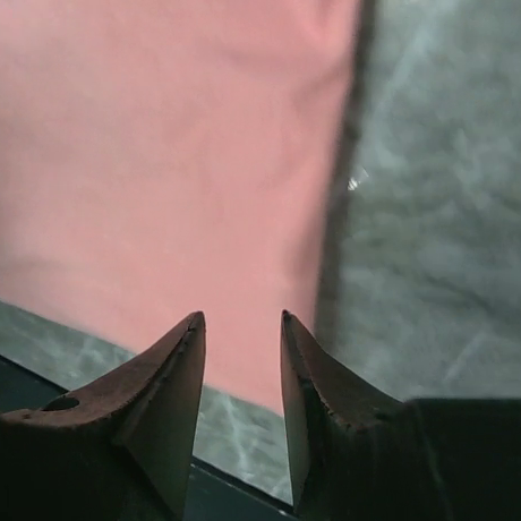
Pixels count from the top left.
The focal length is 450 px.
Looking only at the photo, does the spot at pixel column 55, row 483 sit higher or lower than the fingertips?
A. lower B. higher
A. lower
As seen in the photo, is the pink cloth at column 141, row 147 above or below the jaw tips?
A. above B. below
A. above
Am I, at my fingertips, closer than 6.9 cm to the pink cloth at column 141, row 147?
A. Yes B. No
B. No
